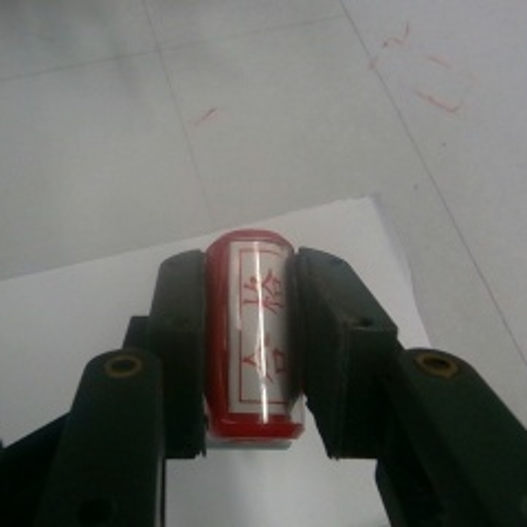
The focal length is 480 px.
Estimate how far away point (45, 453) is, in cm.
6.7
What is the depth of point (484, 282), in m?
0.178
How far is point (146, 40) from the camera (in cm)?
21.6
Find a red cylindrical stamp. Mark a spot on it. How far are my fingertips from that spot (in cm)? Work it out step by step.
Where the fingertips would meet: at (245, 290), depth: about 11.2 cm
Red cylindrical stamp: at (251, 387), depth: about 8.6 cm
Ahead = object depth - fingertip depth = 8.6 - 11.2 = -2.6 cm
Right of the fingertips: about -0.1 cm
Down from the fingertips: about 1.6 cm
Distance = sqrt(ahead^2 + right^2 + down^2) = sqrt((-2.6)^2 + (-0.1)^2 + 1.6^2) = 3.1 cm
